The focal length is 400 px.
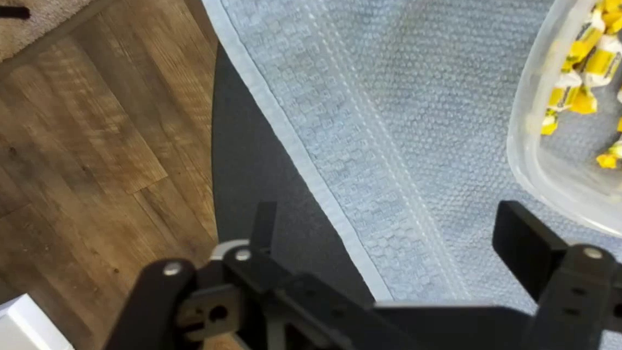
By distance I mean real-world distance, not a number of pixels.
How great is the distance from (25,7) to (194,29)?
0.444 metres

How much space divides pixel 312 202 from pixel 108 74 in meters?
1.011

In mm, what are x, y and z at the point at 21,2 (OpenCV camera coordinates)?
(-741, -442, 1039)

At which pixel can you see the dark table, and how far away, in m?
(257, 169), 0.286 m

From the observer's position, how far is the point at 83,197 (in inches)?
49.09

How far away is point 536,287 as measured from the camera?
12.9 centimetres

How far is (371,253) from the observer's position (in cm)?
29.9

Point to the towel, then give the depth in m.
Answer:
(426, 137), 0.262 m

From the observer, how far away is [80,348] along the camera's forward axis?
1511 mm

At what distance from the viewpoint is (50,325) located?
1455 mm

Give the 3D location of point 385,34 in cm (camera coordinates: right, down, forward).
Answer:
(4.3, -8.1, 23.2)

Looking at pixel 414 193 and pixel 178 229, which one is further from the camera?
pixel 178 229

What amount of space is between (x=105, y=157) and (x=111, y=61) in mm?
283

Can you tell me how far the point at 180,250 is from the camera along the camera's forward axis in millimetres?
1291

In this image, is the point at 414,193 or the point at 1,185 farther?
the point at 1,185

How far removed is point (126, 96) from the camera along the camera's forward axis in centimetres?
110.6

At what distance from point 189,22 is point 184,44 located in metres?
0.057

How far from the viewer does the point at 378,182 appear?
0.911 feet

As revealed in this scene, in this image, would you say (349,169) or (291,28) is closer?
(291,28)
